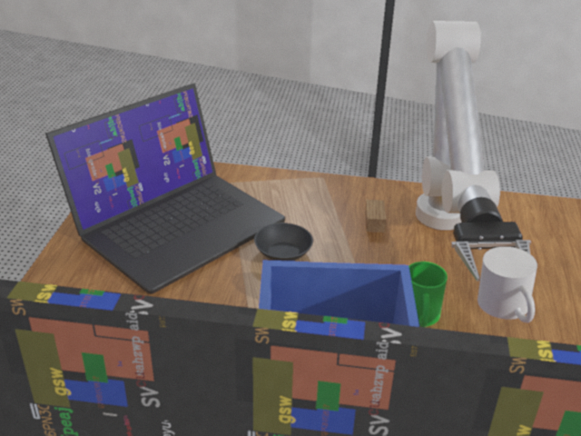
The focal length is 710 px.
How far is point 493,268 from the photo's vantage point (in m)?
1.040

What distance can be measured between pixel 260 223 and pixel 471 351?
3.030ft

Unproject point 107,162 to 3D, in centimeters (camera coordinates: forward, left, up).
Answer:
(137.3, 34.8, 10.6)

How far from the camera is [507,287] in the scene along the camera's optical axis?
3.380ft

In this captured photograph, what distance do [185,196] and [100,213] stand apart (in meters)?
0.181

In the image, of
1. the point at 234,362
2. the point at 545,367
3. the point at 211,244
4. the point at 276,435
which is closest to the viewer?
the point at 545,367

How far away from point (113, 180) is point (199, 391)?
88.2 cm

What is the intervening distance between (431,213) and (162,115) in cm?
57.3

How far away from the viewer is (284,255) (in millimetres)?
1338

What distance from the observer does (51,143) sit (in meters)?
1.292

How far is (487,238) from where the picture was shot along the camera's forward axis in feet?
3.797

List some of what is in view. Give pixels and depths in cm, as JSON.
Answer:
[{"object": "mug", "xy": [425, 295], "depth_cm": 114.6}, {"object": "laptop", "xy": [152, 190], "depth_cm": 145.2}, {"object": "bowl", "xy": [283, 242], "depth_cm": 137.3}, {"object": "block", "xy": [375, 215], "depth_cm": 140.8}]

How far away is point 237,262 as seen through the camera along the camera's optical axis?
52.15 inches

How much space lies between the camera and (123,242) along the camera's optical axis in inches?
53.07

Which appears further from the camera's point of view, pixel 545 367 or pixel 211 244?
pixel 211 244

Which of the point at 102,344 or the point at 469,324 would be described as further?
the point at 469,324

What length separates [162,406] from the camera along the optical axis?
1.937 ft

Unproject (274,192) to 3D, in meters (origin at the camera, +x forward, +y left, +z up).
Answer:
(1.526, 0.034, 0.055)
